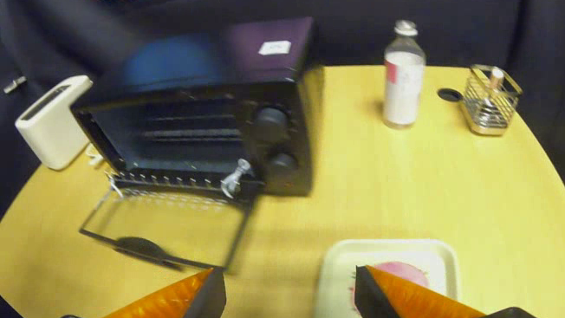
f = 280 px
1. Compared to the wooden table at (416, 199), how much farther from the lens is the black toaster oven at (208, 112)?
roughly 0.140 m
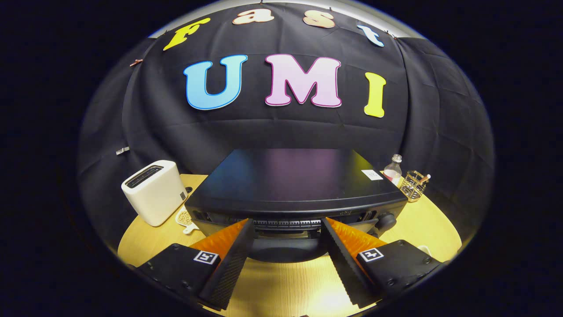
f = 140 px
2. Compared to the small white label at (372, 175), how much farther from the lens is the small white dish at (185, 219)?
roughly 0.085 m
